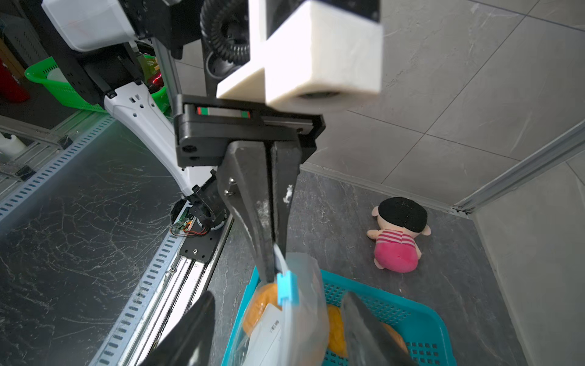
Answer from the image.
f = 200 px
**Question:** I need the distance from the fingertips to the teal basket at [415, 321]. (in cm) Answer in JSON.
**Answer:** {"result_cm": 41.9}

